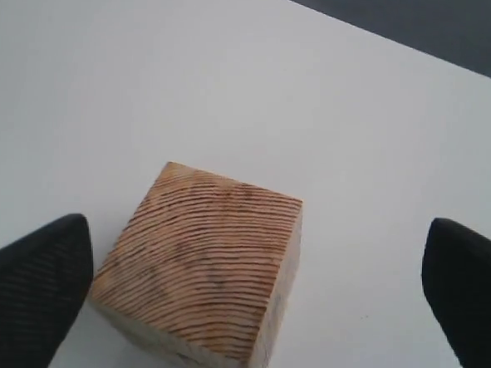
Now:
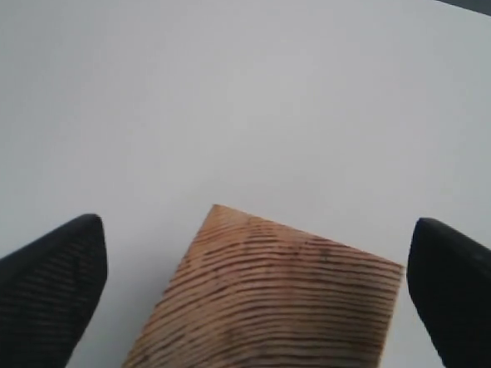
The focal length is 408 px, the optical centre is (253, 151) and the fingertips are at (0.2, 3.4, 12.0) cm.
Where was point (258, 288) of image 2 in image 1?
[201, 216]
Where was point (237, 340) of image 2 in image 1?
[185, 249]
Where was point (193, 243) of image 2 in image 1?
[152, 188]
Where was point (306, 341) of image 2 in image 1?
[234, 248]
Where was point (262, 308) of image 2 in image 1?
[203, 229]
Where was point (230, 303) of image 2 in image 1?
[180, 226]
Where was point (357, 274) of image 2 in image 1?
[270, 206]
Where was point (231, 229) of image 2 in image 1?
[181, 178]
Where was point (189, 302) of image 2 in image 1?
[149, 227]
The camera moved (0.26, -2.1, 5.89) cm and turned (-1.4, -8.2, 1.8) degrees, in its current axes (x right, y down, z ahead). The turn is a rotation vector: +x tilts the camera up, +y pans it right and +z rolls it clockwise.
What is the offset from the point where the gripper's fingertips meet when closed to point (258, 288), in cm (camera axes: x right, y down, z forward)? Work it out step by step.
Match in image 1: (201, 216)
Lens distortion: small
With the camera's turn undone = (201, 216) rotated by (1.4, 8.2, -1.8) degrees = (262, 206)
Disparity in y = 206 - 288 = -82 px
Pixels from centre = 206 - 151 = 55 px
Depth = (focal length · move down - pixels from centre · move ahead) / disparity = (408 · (-2.1) - 55 · 5.89) / (-82) = (-856.8 - 323.95) / (-82) = -1180.75 / (-82) = 14.4 cm
Right of the camera = (x - centre x) · depth / focal length = (258 - 253) · 14.4 / 408 = 0.2 cm
Down from the camera = (y - centre y) · depth / focal length = (288 - 151) · 14.4 / 408 = 4.8 cm
Offset = (right, down, depth) - fingertips = (0.2, 4.8, 14.4) - (0.2, 3.4, 12.0) = (0.0, 1.4, 2.4) cm
Is that point where the fingertips would close? no
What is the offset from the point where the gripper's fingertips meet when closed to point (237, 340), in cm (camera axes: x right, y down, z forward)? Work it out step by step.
Match in image 1: (185, 249)
Lens distortion: small
With the camera's turn undone = (185, 249) rotated by (1.4, 8.2, -1.8) degrees = (247, 238)
Disparity in y = 238 - 340 = -102 px
Pixels from centre = 238 - 151 = 87 px
Depth = (focal length · move down - pixels from centre · move ahead) / disparity = (408 · (-2.1) - 87 · 5.89) / (-102) = (-856.8 - 512.43) / (-102) = -1369.23 / (-102) = 13.4 cm
Right of the camera = (x - centre x) · depth / focal length = (237 - 253) · 13.4 / 408 = -0.5 cm
Down from the camera = (y - centre y) · depth / focal length = (340 - 151) · 13.4 / 408 = 6.2 cm
Offset = (right, down, depth) - fingertips = (-0.5, 6.2, 13.4) - (0.2, 3.4, 12.0) = (-0.7, 2.8, 1.4) cm
Is that point where the fingertips would close? no
